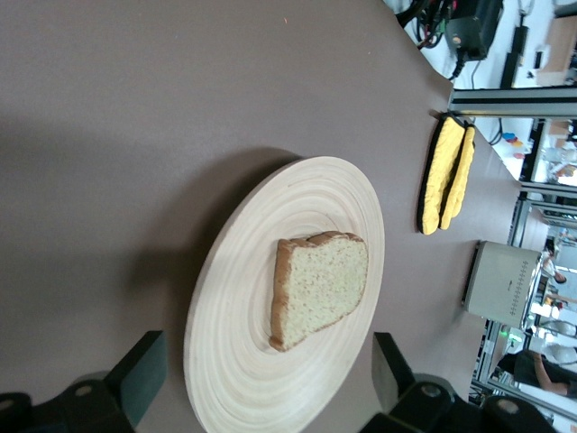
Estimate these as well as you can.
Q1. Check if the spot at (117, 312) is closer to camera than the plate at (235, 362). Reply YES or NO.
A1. YES

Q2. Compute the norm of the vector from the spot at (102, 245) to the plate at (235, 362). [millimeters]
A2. 163 mm

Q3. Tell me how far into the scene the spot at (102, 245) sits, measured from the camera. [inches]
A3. 9.1 in

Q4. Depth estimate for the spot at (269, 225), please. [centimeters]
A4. 31.6 cm

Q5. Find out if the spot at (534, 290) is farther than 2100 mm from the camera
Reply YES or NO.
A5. NO

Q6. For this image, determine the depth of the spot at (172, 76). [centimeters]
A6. 24.5 cm

